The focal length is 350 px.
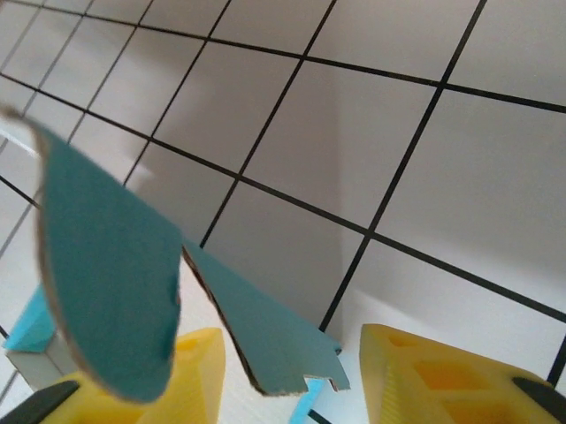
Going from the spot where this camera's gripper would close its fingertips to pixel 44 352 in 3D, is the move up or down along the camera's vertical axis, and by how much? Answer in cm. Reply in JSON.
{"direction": "down", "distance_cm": 7.0}

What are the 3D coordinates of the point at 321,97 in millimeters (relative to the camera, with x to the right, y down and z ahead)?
(26, -81, 238)

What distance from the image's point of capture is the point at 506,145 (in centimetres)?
18.4

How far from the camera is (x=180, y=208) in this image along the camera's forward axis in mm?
257

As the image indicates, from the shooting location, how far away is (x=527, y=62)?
0.192 metres

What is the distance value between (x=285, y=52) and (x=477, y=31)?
0.420 feet

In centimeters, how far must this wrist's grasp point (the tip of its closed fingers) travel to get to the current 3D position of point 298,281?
11.4

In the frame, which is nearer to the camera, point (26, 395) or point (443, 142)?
point (443, 142)

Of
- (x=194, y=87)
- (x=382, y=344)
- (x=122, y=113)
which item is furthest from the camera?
(x=122, y=113)

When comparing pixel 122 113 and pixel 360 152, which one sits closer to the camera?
pixel 360 152

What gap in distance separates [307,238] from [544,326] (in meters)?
0.123

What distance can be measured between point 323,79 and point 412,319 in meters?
0.166

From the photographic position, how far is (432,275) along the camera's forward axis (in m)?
0.180

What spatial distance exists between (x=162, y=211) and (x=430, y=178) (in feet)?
0.614

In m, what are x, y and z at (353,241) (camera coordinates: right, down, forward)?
(0.041, 0.015, 0.201)

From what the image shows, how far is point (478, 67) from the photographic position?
7.95 inches

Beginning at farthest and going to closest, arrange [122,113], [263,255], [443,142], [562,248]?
[122,113], [263,255], [443,142], [562,248]

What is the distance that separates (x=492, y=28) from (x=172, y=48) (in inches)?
9.99

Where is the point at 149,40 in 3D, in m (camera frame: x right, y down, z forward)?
(-0.127, -0.168, 0.331)

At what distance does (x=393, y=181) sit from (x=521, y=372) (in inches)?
5.83

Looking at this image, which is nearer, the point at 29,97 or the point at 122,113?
the point at 122,113

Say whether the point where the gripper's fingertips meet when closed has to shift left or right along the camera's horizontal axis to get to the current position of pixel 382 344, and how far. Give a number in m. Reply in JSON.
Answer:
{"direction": "right", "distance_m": 0.020}

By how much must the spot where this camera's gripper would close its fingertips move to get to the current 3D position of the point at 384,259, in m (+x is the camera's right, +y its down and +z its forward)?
(0.054, -0.010, 0.099)

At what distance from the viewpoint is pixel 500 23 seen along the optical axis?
0.672 ft

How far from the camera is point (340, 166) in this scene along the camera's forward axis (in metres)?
0.218

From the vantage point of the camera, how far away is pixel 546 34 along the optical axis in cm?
19.3

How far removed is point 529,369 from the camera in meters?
0.154
